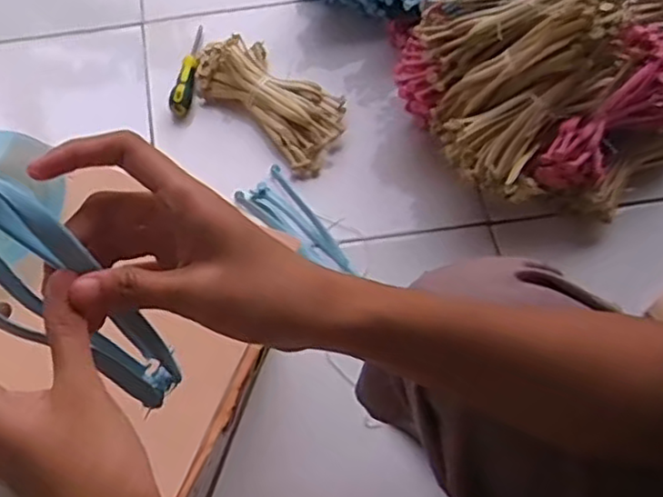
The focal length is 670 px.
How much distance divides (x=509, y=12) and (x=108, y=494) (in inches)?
26.75

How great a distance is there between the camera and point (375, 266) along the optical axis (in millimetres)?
799

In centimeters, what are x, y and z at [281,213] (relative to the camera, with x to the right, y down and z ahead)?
(-6.2, -4.3, 80.7)

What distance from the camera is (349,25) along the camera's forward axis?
3.104ft

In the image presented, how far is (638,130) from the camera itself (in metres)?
0.838

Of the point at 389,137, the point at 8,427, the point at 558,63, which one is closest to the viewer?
the point at 8,427

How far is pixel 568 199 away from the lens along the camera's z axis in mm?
800

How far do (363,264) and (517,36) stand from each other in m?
0.297

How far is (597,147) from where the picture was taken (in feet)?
2.494

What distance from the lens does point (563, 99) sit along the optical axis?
739mm

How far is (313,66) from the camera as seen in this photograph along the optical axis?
996 millimetres

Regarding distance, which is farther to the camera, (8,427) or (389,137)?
(389,137)

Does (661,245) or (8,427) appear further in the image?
(661,245)

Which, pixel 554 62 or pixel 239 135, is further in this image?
pixel 239 135

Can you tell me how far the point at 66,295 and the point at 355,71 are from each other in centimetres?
79.6

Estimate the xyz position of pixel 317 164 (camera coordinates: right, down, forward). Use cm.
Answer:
(-1.9, -10.5, 83.7)

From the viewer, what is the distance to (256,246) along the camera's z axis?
0.895 feet

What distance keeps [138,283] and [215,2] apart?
1.271 metres

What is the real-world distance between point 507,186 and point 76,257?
21.97 inches

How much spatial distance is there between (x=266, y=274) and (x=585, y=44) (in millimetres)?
561

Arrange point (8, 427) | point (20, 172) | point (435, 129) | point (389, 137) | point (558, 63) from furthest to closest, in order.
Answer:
point (389, 137) > point (435, 129) > point (558, 63) > point (20, 172) > point (8, 427)

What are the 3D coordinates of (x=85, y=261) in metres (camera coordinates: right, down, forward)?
(-0.103, 0.006, 0.267)

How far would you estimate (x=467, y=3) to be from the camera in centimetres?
75.5
